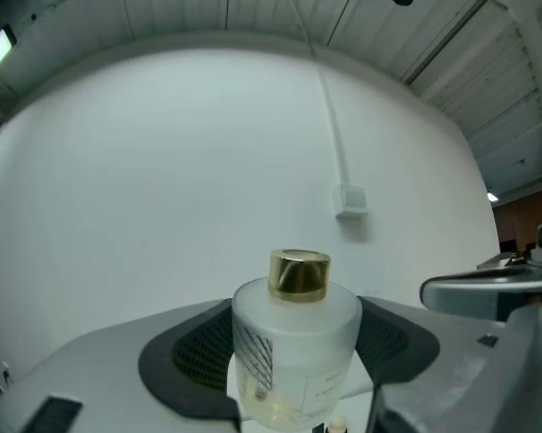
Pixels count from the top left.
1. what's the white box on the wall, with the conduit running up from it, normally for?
housing electrical wiring or an outlet
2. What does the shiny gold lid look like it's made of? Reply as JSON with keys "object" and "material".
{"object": "gold lid", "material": "metal or metallic-coated plastic"}
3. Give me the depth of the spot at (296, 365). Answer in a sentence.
That's 0.055 m.
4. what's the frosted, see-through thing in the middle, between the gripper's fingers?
a bottle
